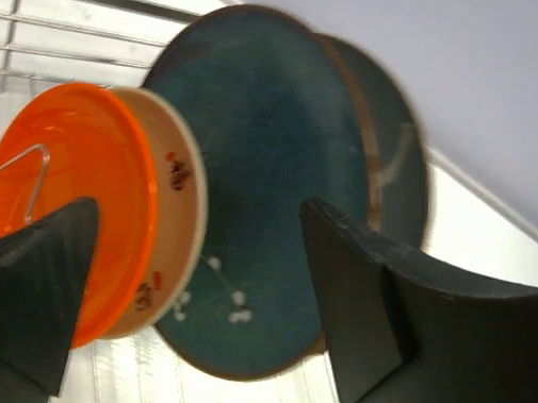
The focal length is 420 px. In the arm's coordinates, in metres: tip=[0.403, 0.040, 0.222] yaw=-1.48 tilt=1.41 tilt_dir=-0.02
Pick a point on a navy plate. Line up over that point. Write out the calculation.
Navy plate: pixel (259, 90)
Where the gripper would land: (133, 245)
Offset right in the picture ~ 0.045 m
Offset up in the picture ~ 0.079 m
Picture right, in the arm's axes = (cos(yaw), sin(yaw)) = (cos(-1.48), sin(-1.48)) = (0.091, -0.996)
Picture up, in the arm's axes = (-sin(yaw), cos(yaw)) = (0.996, 0.091)
Move = offset right * picture right + offset up * picture up = 0.045 * (0.091, -0.996) + 0.079 * (0.996, 0.091) = (0.083, -0.038) m
Goal = tip + move = (0.403, 0.040) + (0.083, -0.038) = (0.486, 0.002) m
Distance to move = sqrt(0.083**2 + (-0.038)**2) = 0.091 m
Lined up already (within 0.02 m)? 0.091 >= 0.02, so no
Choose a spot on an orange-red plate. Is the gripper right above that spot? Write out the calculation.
Orange-red plate: pixel (93, 138)
Where the gripper would land: (133, 245)
Offset right in the picture ~ -0.023 m
Offset up in the picture ~ 0.058 m
Picture right, in the arm's axes = (cos(yaw), sin(yaw)) = (cos(-1.48), sin(-1.48)) = (0.091, -0.996)
Picture up, in the arm's axes = (-sin(yaw), cos(yaw)) = (0.996, 0.091)
Move = offset right * picture right + offset up * picture up = -0.023 * (0.091, -0.996) + 0.058 * (0.996, 0.091) = (0.056, 0.028) m
Goal = tip + move = (0.403, 0.040) + (0.056, 0.028) = (0.459, 0.068) m
Distance to move = sqrt(0.056**2 + 0.028**2) = 0.063 m
Lined up (within 0.02 m)? 0.063 >= 0.02, so no
